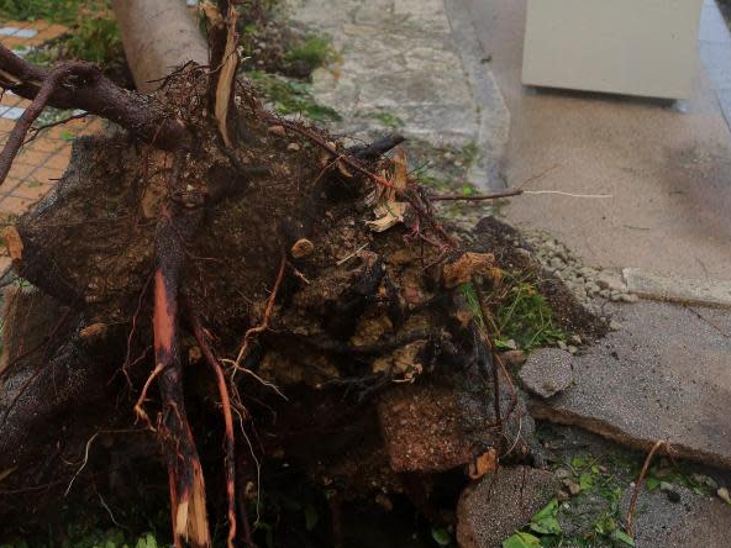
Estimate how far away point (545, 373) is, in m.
3.03
